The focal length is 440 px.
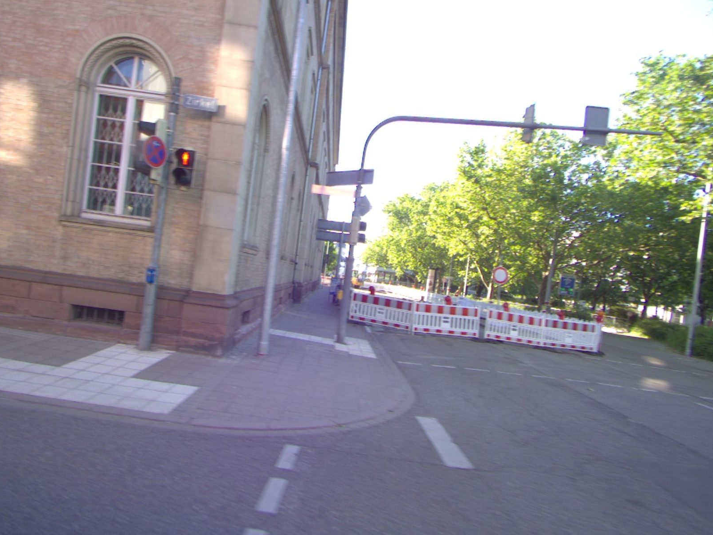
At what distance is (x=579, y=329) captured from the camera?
15.4m

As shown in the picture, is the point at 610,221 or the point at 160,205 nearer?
the point at 160,205

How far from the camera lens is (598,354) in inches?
607

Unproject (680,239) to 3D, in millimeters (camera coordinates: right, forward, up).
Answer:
(23849, 33913, 1956)

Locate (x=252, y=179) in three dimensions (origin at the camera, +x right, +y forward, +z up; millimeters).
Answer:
(-2146, 8918, 1725)

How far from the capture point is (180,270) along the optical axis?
676 cm

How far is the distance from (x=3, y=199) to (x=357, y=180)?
6.98m

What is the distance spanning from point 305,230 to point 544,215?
57.1ft

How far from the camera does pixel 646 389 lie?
948cm

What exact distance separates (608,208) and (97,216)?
28696 millimetres

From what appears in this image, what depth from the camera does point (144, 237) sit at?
673 centimetres

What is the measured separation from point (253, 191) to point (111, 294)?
12.0ft

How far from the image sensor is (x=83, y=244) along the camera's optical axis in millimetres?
6688

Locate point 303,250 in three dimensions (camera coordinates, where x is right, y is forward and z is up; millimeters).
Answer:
(-2335, 19155, 719)

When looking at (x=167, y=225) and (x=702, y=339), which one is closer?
(x=167, y=225)

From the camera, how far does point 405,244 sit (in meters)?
65.6

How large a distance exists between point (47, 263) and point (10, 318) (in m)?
0.97

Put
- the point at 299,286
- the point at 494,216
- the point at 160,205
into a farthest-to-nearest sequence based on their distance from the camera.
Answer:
the point at 494,216, the point at 299,286, the point at 160,205

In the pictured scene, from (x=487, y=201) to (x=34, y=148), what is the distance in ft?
108

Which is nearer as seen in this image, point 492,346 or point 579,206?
point 492,346

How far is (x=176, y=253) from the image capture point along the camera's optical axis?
267 inches

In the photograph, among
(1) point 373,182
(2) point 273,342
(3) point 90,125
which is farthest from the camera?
(1) point 373,182

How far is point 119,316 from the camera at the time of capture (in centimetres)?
690
